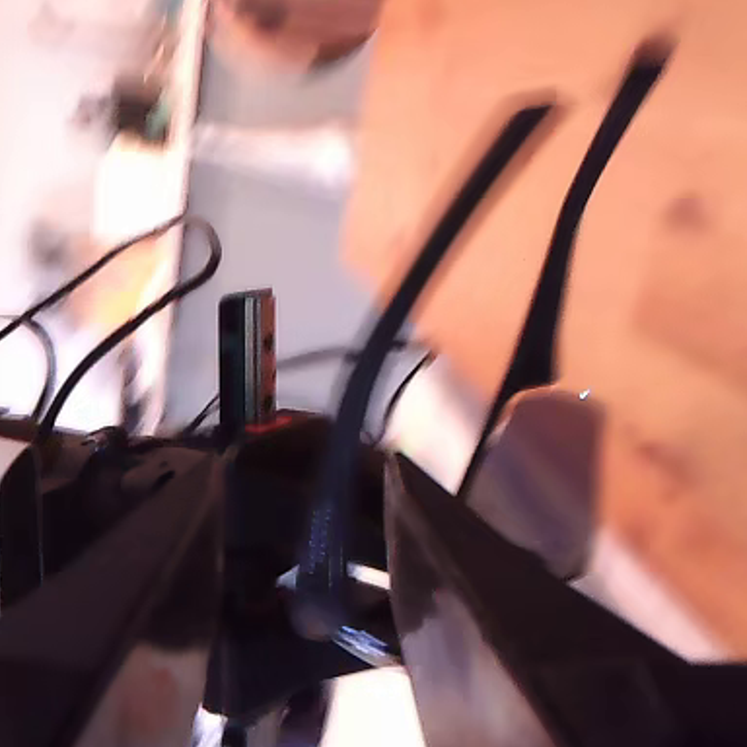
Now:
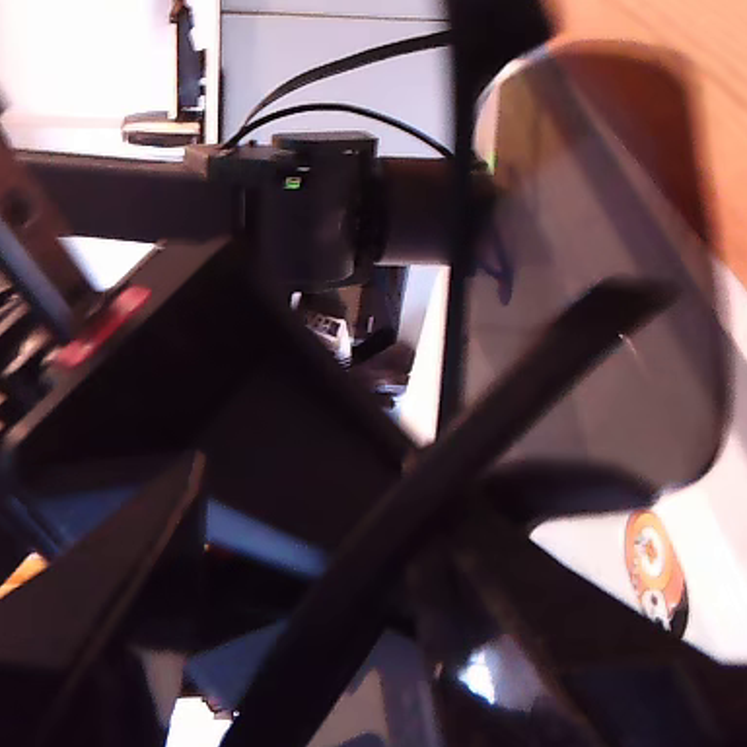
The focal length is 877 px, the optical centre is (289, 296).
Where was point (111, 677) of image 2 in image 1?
on the gripper
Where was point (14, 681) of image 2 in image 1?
on the gripper
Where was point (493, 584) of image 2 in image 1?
on the gripper
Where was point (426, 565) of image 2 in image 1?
on the gripper
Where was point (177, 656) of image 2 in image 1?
on the gripper
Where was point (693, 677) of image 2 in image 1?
on the gripper
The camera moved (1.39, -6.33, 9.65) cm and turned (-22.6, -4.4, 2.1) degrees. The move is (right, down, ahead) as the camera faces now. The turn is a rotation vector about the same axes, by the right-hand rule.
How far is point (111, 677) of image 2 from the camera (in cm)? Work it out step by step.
Same point in image 1: it moves with the camera, so can't triangulate
Depth by eye: about 8.7 cm
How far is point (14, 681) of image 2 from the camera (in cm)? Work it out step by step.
Same point in image 1: it moves with the camera, so can't triangulate
Depth by eye: about 6.6 cm
